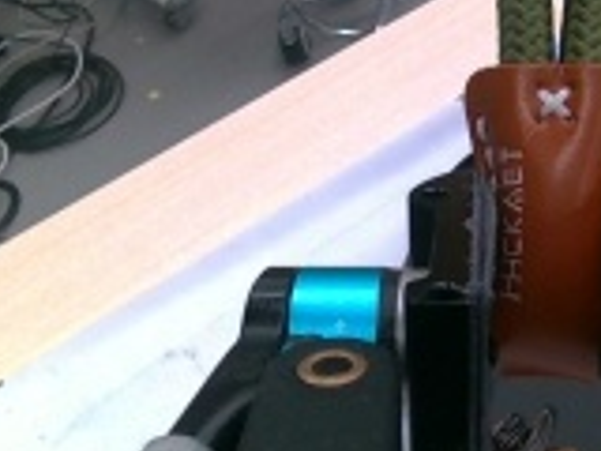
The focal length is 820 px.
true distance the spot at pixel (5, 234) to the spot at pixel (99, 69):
35.2 cm
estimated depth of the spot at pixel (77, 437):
28.4 cm
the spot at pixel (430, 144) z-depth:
32.1 cm
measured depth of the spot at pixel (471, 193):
8.4 cm
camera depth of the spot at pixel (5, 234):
131.3 cm
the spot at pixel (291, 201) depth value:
32.3 cm
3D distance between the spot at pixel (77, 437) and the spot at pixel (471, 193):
23.0 cm
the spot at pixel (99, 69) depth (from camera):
150.4 cm
